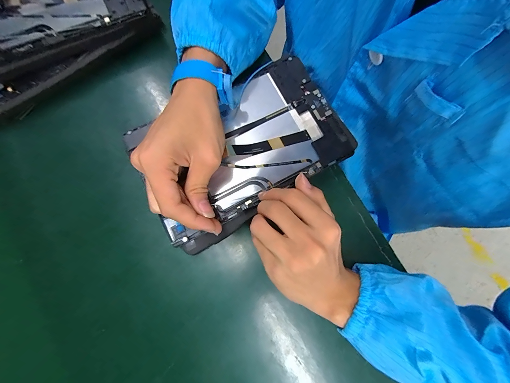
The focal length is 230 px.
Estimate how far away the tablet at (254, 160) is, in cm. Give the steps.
Edge pixels: (161, 223), (333, 110)
Real size: about 24.9 cm
Apparent size = sqrt((333 - 161)^2 + (223 - 110)^2) = 206 px
Depth = focal length * real size / apparent size = 230 * 24.9 / 206 = 27.8 cm
